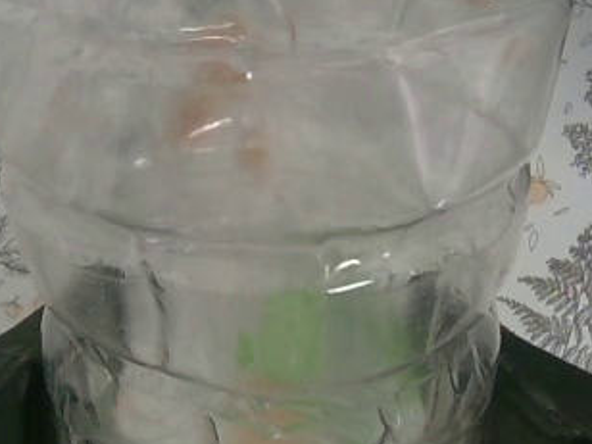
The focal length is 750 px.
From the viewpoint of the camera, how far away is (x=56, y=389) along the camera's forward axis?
10.3cm

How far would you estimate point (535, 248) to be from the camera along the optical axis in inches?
13.65

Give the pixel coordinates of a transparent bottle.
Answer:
(270, 177)

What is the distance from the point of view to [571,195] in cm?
34.5

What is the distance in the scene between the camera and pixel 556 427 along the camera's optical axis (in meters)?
0.08

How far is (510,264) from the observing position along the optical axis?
34.7 centimetres

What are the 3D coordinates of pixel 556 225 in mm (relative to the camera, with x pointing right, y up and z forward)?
(118, -2, 346)

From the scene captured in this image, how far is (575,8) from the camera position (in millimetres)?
350

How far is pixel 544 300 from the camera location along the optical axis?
0.34 m

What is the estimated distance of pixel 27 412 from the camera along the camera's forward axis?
0.09 metres
